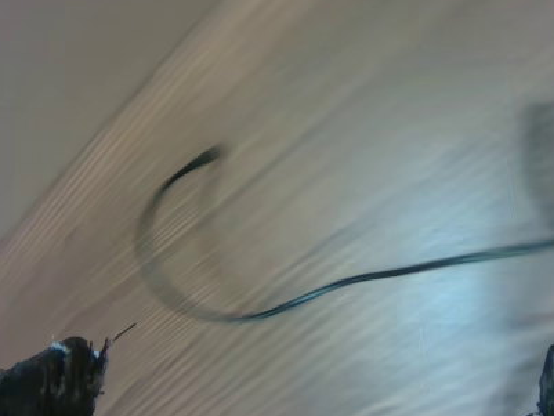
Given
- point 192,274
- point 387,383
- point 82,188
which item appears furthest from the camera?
point 82,188

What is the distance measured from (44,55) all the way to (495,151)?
1.260 feet

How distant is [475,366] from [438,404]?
0.038m

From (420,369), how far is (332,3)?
29.8 cm

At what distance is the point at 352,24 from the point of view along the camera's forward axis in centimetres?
35.8

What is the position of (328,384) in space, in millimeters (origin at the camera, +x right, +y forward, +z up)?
(40, 348, -138)

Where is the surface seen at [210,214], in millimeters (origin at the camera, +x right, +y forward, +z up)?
(-60, 426, -6)

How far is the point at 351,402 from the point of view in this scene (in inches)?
13.26

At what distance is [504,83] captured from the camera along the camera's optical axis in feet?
0.953

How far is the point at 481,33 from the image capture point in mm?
301

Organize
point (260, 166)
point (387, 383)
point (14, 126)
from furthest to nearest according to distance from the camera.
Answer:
point (14, 126), point (260, 166), point (387, 383)

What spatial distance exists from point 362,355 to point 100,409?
307 millimetres

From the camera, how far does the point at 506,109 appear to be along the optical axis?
289 millimetres

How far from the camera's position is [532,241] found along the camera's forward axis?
275 millimetres

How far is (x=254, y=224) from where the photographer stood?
0.398m

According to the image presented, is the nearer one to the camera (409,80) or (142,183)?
(409,80)

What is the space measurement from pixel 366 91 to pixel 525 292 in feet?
0.612

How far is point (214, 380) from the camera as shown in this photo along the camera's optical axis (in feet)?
1.343

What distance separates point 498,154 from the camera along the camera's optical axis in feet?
0.952

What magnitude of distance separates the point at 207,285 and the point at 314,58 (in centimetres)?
22.3

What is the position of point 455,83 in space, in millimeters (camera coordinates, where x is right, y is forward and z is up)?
(129, 309, 90)

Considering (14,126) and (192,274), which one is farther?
(14,126)

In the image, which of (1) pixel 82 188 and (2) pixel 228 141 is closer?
(2) pixel 228 141
